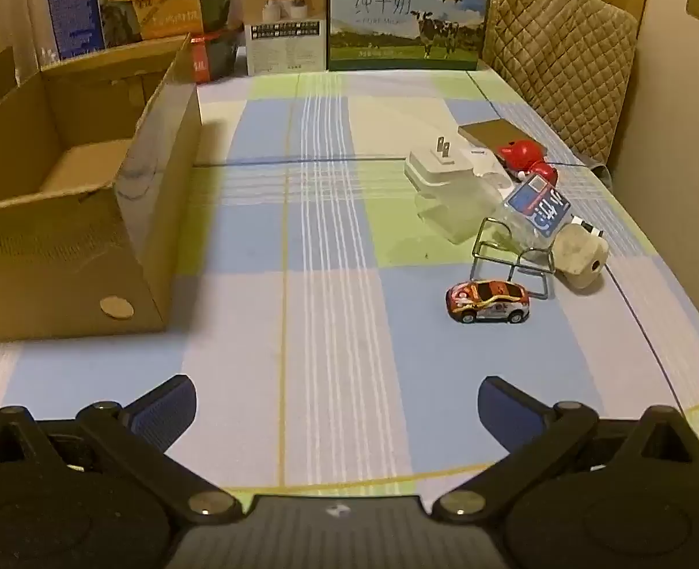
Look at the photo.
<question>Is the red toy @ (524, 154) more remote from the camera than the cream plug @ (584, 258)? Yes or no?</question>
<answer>yes</answer>
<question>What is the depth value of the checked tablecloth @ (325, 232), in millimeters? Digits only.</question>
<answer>379</answer>
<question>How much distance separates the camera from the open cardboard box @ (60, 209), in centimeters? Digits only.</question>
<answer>20.1</answer>
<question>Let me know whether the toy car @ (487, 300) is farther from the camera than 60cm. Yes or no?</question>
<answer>no</answer>
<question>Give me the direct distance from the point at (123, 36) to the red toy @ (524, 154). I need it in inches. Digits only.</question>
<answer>23.7</answer>
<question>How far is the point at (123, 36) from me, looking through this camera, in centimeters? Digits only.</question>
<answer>52.1</answer>
